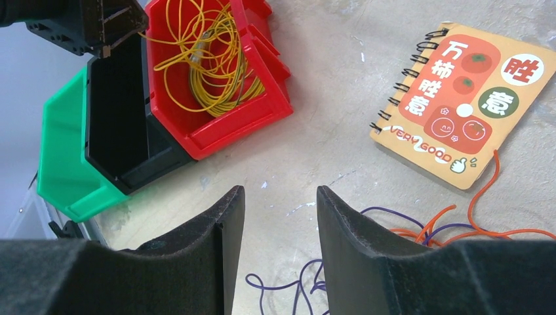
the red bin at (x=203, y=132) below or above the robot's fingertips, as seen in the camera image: above
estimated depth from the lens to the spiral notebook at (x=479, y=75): 196 millimetres
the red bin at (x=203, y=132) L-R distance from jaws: 77 millimetres to the left
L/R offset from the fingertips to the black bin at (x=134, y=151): 194 millimetres to the left
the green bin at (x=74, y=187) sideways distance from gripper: 298 millimetres to the left
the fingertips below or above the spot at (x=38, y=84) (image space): below
